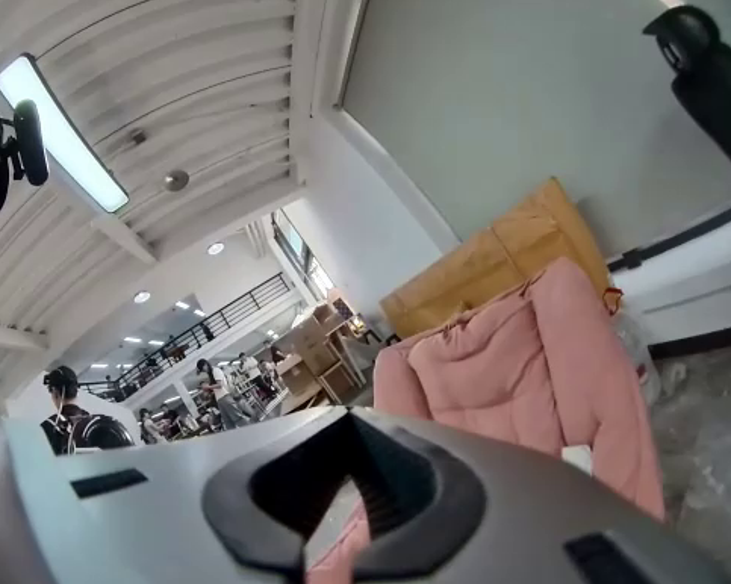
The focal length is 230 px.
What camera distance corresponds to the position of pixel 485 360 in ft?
1.501

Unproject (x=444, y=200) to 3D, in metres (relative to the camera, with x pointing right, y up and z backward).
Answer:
(0.511, 0.590, -1.394)

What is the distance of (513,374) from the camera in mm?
412

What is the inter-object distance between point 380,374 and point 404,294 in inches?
49.91

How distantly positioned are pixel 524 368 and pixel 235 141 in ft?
7.502

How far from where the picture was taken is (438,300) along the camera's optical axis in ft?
5.145

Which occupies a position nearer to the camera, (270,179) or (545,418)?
(545,418)

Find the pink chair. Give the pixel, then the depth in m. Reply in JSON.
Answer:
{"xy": [530, 353], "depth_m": 0.398}

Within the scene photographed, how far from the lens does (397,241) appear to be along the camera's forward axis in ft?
5.546

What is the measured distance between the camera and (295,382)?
291.9cm

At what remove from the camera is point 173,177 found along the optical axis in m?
1.092

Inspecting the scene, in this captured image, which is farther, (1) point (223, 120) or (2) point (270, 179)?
(2) point (270, 179)

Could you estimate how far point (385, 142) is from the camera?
1.483 metres

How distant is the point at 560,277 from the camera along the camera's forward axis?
35.7 cm

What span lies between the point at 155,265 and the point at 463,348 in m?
2.583

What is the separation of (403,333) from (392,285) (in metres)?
0.493

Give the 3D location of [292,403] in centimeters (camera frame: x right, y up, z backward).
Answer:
(-87.6, -136.3, -253.5)

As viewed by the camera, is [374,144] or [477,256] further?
[374,144]
